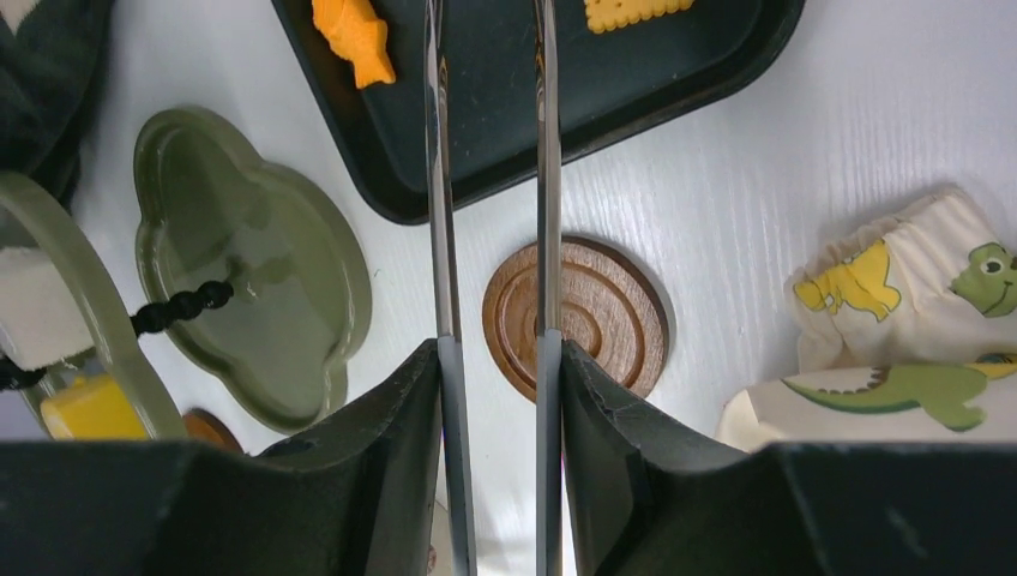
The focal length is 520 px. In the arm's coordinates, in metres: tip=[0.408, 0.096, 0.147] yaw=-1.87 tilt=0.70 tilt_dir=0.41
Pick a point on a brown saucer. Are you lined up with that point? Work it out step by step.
Brown saucer: at (612, 306)
Going straight down, the gripper lands at: (635, 235)
Error right in the picture ≈ -0.007 m
Error up in the picture ≈ -0.039 m
Picture right, in the arm's axes = (cos(yaw), sin(yaw)) = (cos(-1.87), sin(-1.87)) = (-0.295, -0.956)
Picture up, in the arm's axes = (-sin(yaw), cos(yaw)) = (0.956, -0.295)
Move = error right × picture right + error up × picture up = -0.007 × (-0.295, -0.956) + (-0.039) × (0.956, -0.295) = (-0.035, 0.018) m
Goal = tip + move = (0.408, 0.096) + (-0.035, 0.018) = (0.373, 0.114) m
Distance to move = √((-0.035)² + 0.018²) = 0.039 m
Lined up (within 0.02 m)? 0.039 ≥ 0.02, so no
